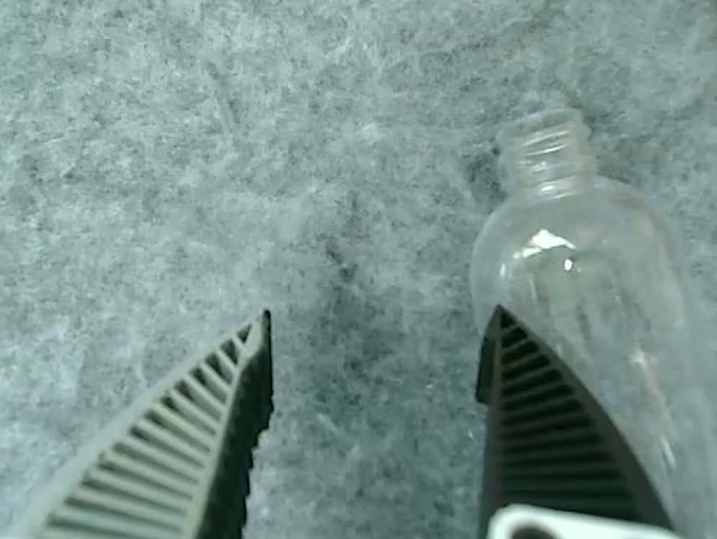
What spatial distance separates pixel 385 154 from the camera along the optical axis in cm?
17.2

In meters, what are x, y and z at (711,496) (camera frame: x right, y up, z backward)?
(0.078, -0.050, -0.146)

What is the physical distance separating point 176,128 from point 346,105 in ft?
0.152

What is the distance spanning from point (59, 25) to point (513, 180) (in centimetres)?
13.2

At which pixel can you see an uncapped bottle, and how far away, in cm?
(576, 260), 15.3 cm

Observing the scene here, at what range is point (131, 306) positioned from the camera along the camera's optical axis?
168 millimetres

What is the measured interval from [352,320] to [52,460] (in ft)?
0.270

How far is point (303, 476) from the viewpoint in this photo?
0.525 ft

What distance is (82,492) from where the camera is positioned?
0.089 m

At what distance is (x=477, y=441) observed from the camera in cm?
16.1

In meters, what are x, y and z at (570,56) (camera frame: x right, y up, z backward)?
(0.056, 0.056, -0.172)

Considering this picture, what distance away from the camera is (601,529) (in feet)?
0.250

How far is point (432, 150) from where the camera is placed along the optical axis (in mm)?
173

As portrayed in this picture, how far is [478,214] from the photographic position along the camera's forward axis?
0.560 ft

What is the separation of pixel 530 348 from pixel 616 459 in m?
0.032
